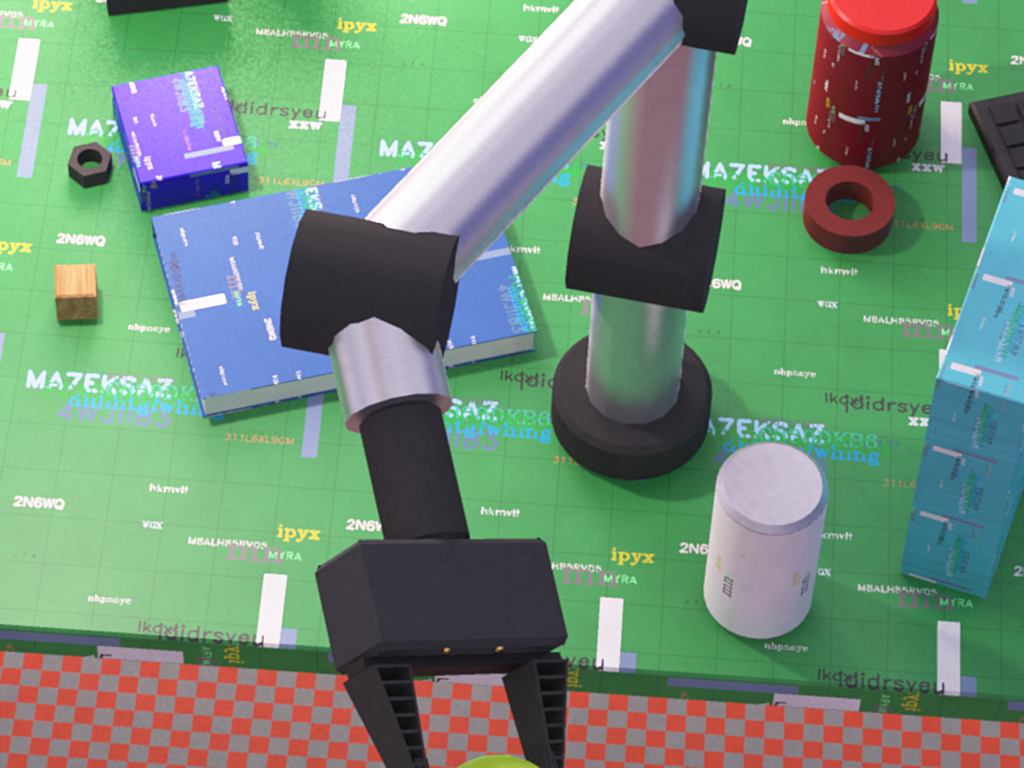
[INFO] the box near (x=180, y=138) real width: 0.07 meters
[INFO] true width of the roll of tape near (x=854, y=189): 0.06 meters
[INFO] the can near (x=765, y=539) breadth: 0.06 meters
[INFO] distance from camera to the roll of tape near (x=854, y=189): 2.72 meters
